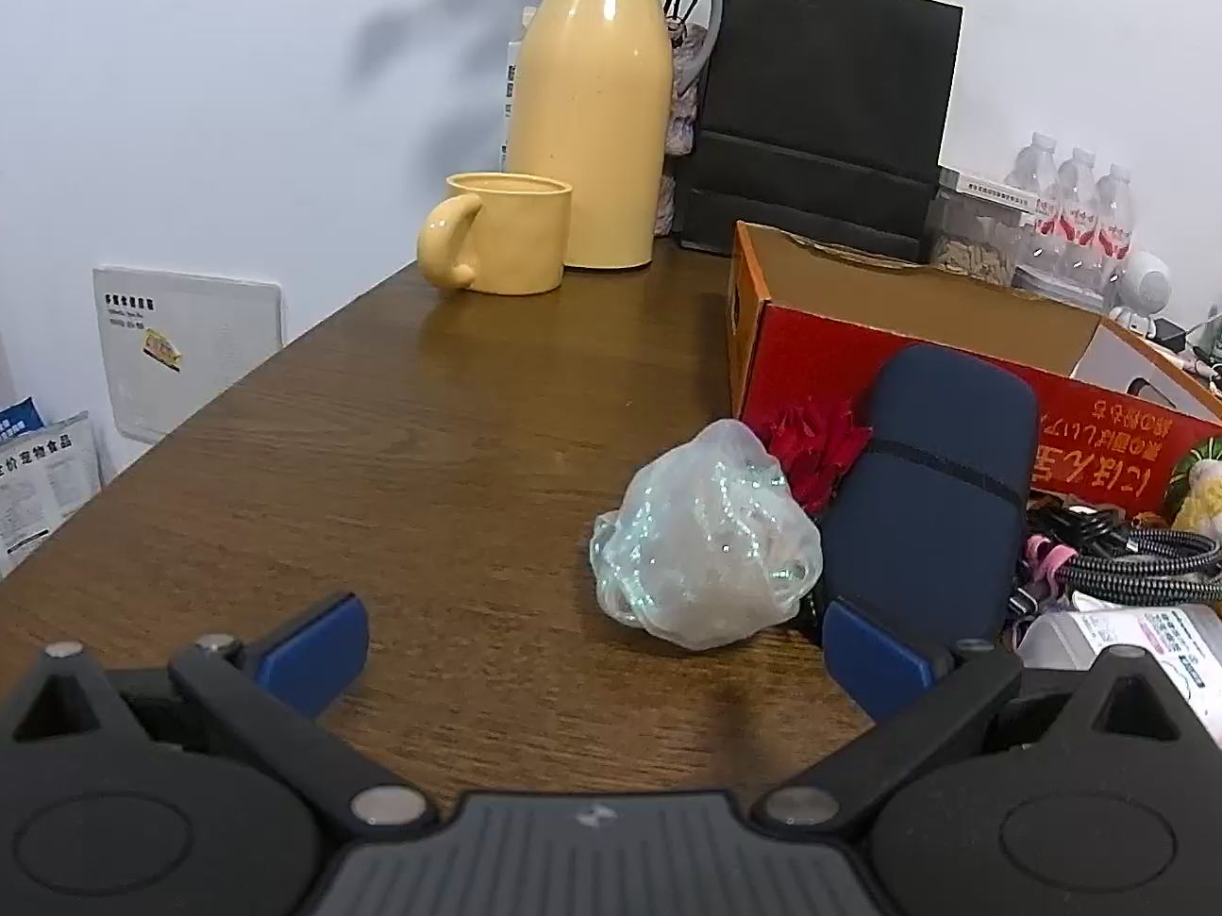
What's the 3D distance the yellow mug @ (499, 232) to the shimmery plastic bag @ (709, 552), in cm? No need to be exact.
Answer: Approximately 35 centimeters.
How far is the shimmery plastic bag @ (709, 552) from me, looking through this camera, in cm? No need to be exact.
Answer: Approximately 18 centimeters.
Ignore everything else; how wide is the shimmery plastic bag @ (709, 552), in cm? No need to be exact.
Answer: roughly 6 centimeters
